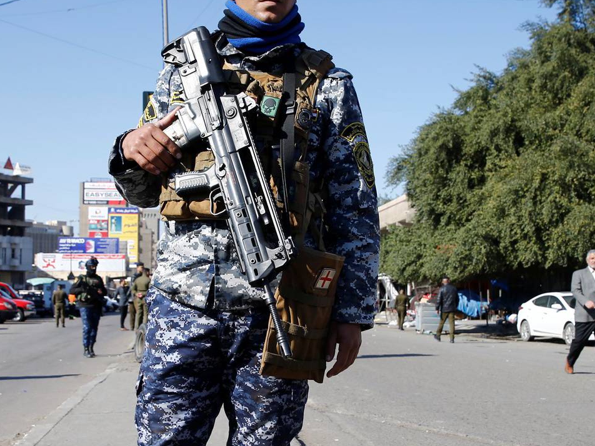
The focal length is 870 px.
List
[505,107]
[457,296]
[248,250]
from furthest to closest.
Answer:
[505,107] > [457,296] > [248,250]

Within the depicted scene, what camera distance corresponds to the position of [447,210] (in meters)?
29.5

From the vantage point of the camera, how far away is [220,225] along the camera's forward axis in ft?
8.71

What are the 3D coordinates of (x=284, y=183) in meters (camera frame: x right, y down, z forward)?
(-0.04, -0.12, 2.68)

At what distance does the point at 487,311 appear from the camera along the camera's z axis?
113 ft

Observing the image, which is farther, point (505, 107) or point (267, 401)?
point (505, 107)

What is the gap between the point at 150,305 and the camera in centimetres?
268

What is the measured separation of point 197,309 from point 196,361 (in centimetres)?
15

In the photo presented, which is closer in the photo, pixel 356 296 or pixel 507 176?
pixel 356 296

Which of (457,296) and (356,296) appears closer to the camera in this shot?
(356,296)

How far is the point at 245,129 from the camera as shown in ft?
8.48

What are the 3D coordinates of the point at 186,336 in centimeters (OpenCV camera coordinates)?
(-33, 34, 255)

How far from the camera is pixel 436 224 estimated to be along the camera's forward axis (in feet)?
99.7

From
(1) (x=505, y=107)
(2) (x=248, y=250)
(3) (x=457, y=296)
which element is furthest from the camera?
(1) (x=505, y=107)

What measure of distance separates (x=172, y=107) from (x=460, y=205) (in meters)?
27.1

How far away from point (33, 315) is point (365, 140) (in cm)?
4500

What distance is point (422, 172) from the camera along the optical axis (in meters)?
29.7

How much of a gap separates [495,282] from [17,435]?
89.9 ft

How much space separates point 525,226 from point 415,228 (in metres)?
5.73

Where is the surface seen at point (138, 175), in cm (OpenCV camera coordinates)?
(-49, -15, 271)

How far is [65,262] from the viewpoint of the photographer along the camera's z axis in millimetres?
65098

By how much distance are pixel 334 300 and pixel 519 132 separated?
88.2 ft

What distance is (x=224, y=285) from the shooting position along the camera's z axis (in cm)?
258
